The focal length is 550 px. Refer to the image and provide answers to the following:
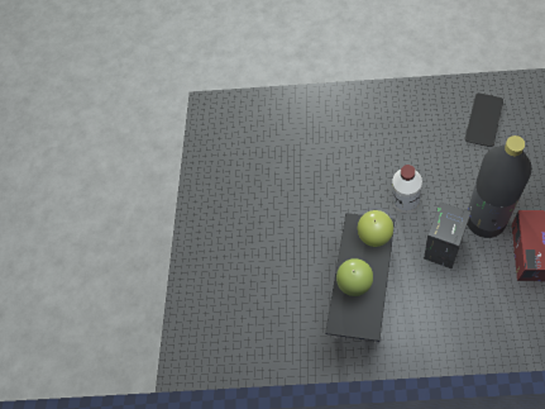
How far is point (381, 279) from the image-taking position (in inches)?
39.90

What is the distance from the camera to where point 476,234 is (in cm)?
112.8

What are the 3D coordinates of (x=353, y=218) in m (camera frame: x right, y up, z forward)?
(0.159, -0.028, 1.076)

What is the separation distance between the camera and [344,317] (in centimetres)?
99.7

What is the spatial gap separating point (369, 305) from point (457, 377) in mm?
492

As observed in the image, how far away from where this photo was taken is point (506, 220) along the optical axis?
3.460ft

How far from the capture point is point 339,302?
39.80 inches

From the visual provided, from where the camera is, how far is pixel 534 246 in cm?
102.0

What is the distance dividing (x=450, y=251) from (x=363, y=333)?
0.232 metres

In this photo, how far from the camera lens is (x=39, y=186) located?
2536 millimetres

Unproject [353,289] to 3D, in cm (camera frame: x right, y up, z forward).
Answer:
(14.2, -14.9, 96.5)

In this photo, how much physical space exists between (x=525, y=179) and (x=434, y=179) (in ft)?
0.994

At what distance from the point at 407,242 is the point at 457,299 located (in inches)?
6.16

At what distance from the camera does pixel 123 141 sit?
256.5 cm

